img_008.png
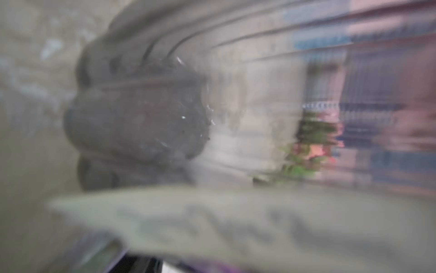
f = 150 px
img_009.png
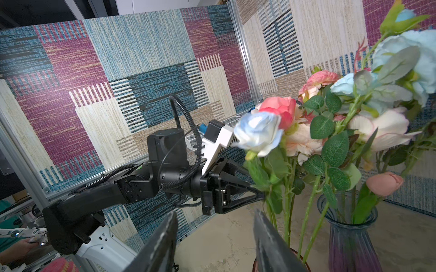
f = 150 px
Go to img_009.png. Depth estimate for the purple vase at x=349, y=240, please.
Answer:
321 mm.
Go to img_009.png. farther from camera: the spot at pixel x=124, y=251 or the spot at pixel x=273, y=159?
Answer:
The spot at pixel x=124, y=251.
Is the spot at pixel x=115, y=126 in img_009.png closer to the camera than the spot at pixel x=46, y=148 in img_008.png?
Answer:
Nope.
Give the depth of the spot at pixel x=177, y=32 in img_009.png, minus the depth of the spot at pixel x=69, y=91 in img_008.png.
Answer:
649 mm.
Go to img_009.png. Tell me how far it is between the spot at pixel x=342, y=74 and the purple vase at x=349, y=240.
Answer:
481 mm.
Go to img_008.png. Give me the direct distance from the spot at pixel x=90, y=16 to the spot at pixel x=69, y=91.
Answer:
34 mm.
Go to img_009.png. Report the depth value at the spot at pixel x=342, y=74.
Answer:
529 mm.
